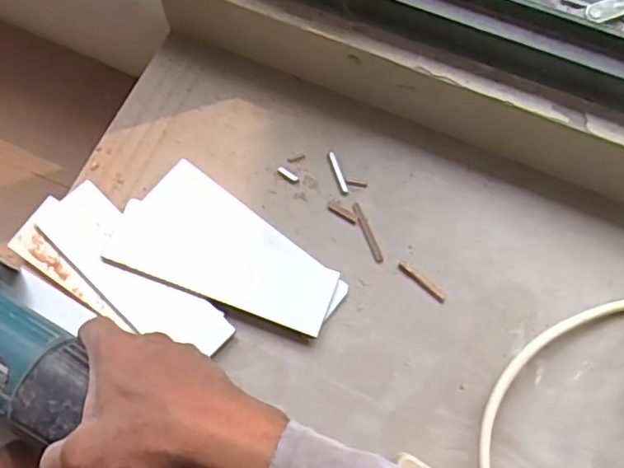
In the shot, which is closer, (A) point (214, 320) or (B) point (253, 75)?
(A) point (214, 320)

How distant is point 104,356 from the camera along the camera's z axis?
32.4 centimetres

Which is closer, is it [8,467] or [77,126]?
[8,467]

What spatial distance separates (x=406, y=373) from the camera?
0.50m

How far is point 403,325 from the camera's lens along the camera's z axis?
514 mm

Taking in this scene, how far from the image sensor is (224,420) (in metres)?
0.29

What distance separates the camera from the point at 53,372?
333 millimetres

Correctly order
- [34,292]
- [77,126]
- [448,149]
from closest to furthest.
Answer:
[34,292]
[448,149]
[77,126]

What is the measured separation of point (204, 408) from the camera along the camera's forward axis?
29.2cm

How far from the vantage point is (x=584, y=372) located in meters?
0.49

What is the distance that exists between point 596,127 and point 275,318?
0.974ft

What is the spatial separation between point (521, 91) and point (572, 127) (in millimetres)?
49

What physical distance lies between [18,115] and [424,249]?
55.4 cm

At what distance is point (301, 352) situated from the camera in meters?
0.51

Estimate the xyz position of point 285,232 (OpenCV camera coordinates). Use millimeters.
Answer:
(-24, -1, 544)

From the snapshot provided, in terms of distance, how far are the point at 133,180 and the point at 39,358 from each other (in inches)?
10.12

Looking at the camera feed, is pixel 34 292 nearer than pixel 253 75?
Yes

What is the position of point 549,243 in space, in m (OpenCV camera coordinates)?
(0.206, 0.008, 0.528)

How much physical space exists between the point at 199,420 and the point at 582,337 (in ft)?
1.15

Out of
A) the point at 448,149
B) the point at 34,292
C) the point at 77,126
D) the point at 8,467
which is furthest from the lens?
the point at 77,126

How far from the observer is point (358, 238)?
536mm

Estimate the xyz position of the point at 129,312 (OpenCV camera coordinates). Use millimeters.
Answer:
(-155, 67, 518)

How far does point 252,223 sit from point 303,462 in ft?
0.97
